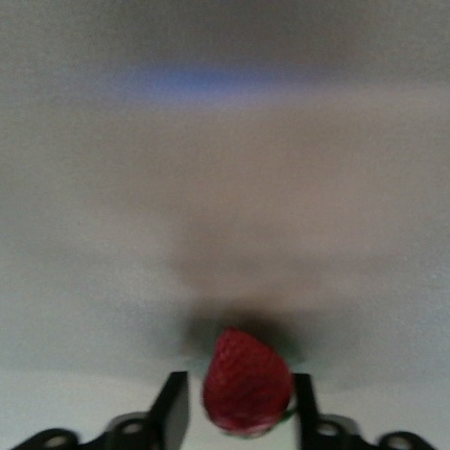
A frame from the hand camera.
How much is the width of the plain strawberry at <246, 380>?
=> 3.0 cm
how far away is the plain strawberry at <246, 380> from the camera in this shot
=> 12.8 cm
